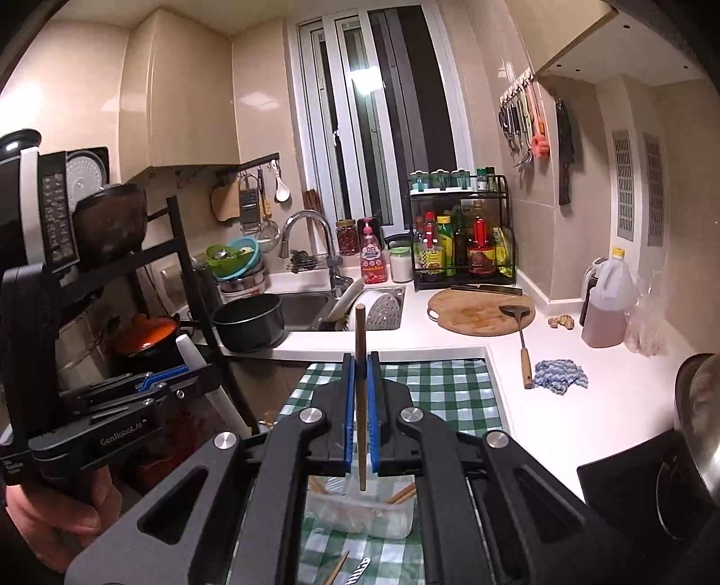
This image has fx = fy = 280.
What's the straight distance from the single wooden chopstick near column 360, row 351 over to the wooden-handled spatula near column 522, row 342? Answer in cm.
Best guess: 64.3 centimetres.
depth from camera for the single wooden chopstick near column 360, row 351
Answer in cm.
12.1 centimetres or so.
Would you say the blue rag near column 559, row 376 sits under 20 centimetres away from the camera? True or false?
False.
Give an estimate of the distance between the blue rag near column 559, row 376 and the round cutting board near column 473, row 315. Answer in cm.
~34.7 centimetres
which is nearer, point column 376, row 280 or the wooden-handled spatula near column 522, row 342
The wooden-handled spatula near column 522, row 342 sits closer.
Let me know the depth of point column 285, row 453. Answer in cm.
6.3 centimetres.
So how far is point column 376, row 280 from point column 519, row 256? Answer in cm.
About 59.5 centimetres.
